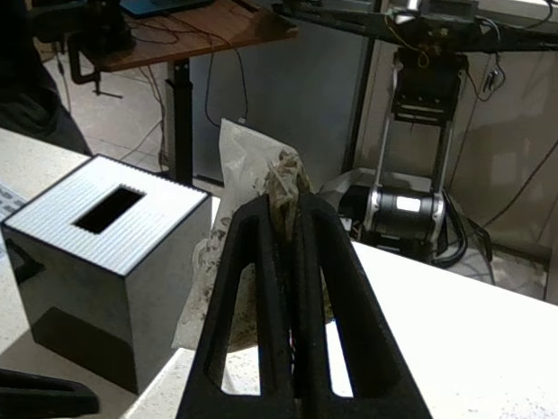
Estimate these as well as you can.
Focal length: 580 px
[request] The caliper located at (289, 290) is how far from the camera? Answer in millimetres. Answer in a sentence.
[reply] This photo doesn't show any caliper.
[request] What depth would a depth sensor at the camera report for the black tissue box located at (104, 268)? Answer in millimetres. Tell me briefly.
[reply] 436 mm or so.
